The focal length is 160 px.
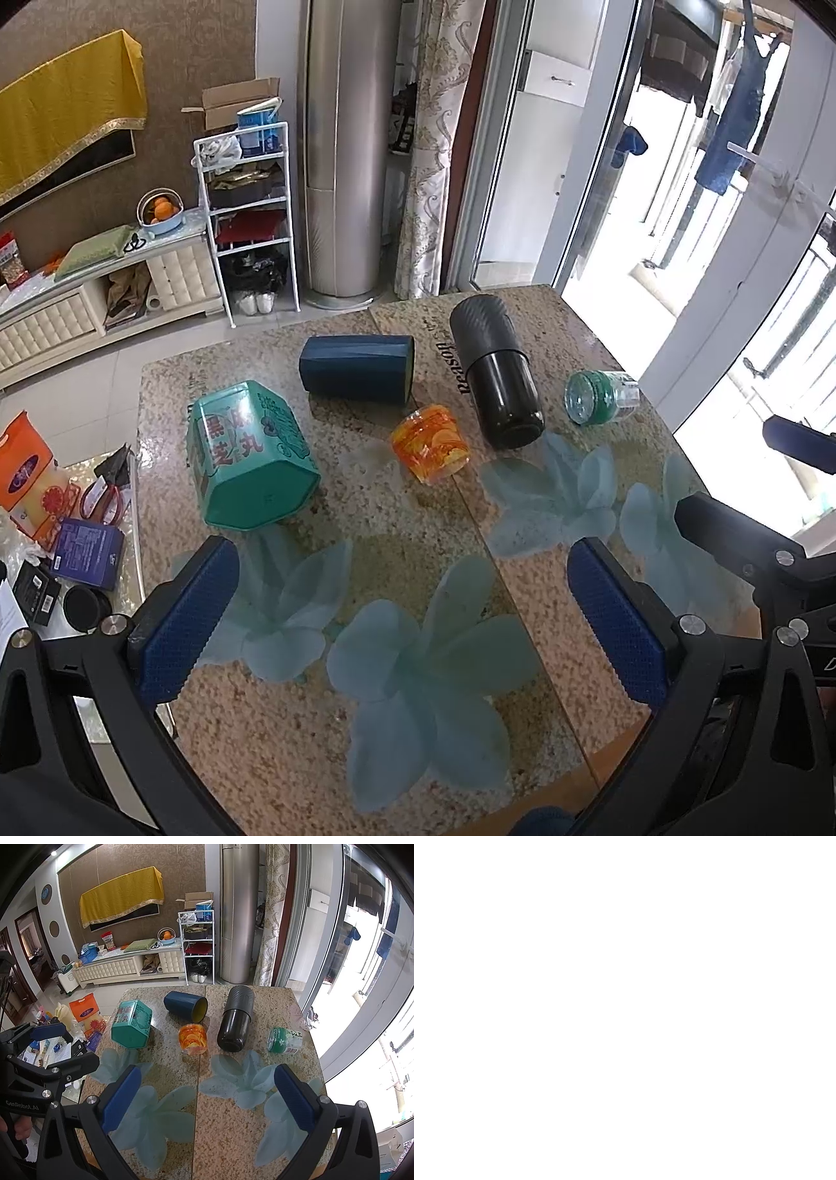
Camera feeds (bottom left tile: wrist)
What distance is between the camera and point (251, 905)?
1.121 m

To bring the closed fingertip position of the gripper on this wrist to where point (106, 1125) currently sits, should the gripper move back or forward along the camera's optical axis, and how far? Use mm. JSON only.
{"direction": "back", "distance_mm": 73}

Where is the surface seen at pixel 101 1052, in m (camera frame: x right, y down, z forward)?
(-0.321, 0.096, 0.392)

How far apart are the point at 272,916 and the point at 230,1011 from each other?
1210 mm

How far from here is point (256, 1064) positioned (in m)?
0.364

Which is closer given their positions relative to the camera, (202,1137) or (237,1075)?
(202,1137)

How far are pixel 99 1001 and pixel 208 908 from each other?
1.709m

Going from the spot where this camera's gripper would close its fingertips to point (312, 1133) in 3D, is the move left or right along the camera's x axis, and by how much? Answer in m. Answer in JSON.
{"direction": "right", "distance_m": 0.046}

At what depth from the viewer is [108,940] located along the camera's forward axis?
1631 millimetres

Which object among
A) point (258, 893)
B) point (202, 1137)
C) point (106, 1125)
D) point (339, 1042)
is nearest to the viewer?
point (106, 1125)

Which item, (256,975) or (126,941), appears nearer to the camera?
(256,975)

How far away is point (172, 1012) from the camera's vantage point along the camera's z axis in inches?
18.05

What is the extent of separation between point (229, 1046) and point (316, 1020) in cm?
127.1

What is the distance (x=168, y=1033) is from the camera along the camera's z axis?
1.424ft

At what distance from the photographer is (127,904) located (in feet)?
4.232

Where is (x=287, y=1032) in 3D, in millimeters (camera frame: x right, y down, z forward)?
(189, 29, 345)

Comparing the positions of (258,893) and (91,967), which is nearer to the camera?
(258,893)

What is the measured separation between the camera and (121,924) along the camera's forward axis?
152.2cm

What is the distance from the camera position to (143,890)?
1192 millimetres

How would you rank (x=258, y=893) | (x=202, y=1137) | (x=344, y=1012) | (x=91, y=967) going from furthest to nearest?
(x=91, y=967) > (x=344, y=1012) > (x=258, y=893) > (x=202, y=1137)

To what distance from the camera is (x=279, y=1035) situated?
0.341 meters

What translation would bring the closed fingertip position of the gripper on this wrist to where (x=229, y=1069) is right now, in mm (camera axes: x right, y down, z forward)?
(49, 80, 231)

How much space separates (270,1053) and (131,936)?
6.902 feet

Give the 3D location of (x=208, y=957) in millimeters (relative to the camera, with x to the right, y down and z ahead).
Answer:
(0, -687, 1653)

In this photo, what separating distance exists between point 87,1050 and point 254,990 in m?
0.913

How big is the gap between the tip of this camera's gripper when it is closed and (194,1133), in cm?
23.9

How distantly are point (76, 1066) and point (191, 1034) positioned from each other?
10.67 inches
